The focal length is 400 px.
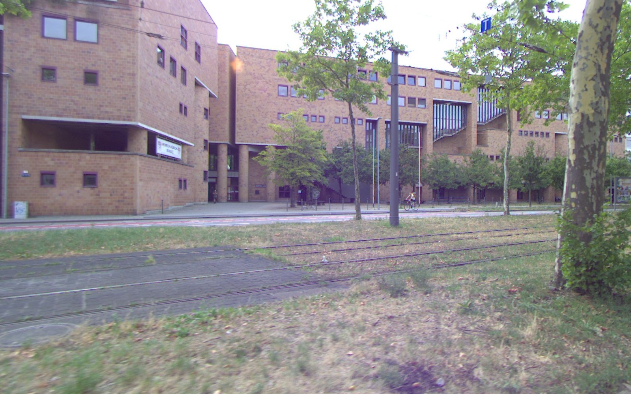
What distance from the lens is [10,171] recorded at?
26.5 meters

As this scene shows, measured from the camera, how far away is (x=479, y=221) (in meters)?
17.7

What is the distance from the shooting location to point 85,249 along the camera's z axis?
32.8ft

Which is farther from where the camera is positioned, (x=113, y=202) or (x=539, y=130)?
(x=539, y=130)

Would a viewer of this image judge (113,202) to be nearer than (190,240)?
No

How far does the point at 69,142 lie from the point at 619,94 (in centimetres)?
4462

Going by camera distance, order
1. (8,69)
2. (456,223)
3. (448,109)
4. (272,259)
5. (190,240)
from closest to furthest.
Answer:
(272,259) → (190,240) → (456,223) → (8,69) → (448,109)

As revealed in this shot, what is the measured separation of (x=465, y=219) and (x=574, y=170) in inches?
545

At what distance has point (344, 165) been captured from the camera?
154ft

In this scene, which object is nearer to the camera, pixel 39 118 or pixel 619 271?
pixel 619 271

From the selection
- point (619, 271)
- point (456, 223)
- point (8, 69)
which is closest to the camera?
point (619, 271)

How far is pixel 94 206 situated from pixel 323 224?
1983 centimetres

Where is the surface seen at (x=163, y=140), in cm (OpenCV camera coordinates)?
(-1253, -450, 3378)

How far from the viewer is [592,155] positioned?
4.71 meters

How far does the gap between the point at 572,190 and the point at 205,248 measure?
311 inches

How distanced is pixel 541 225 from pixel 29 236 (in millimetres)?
17992

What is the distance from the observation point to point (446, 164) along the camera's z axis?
164 feet

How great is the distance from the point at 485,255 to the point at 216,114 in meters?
49.7

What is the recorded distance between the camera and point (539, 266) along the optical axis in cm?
689

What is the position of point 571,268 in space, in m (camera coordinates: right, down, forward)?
(2.97, 0.80, 4.50)

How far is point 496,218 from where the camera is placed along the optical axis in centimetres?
1858

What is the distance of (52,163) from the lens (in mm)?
27068

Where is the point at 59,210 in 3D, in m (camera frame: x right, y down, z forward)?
(-16.81, 0.85, 27.22)
